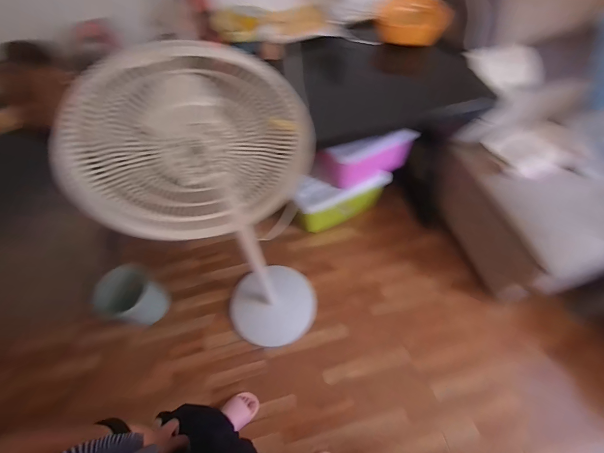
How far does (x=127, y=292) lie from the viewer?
134.0 cm

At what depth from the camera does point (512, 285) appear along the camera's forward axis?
122.8 cm

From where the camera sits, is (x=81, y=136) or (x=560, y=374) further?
(x=560, y=374)

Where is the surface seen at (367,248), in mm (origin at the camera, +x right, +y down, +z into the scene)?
(322, 110, 1545)

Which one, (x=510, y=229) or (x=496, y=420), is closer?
(x=496, y=420)

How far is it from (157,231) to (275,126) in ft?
1.00

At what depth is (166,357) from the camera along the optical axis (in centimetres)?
128.5

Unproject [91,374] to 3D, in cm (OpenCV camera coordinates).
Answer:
(-84.7, 59.6, 125.9)

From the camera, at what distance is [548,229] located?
1.16 metres

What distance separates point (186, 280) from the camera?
1.52 m

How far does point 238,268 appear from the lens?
4.662 feet

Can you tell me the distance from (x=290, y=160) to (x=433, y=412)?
1.09 meters

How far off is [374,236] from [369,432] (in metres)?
0.83

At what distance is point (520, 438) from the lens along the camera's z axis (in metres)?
1.07

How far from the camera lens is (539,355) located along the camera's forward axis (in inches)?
45.93

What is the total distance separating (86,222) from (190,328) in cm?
58.4

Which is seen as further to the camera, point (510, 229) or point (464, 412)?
point (510, 229)

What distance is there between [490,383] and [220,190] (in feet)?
3.95

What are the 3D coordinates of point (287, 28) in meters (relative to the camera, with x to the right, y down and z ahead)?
(-0.051, -0.687, 1.088)

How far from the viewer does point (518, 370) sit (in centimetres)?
115.8

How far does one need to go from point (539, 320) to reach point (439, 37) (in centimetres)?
110.2
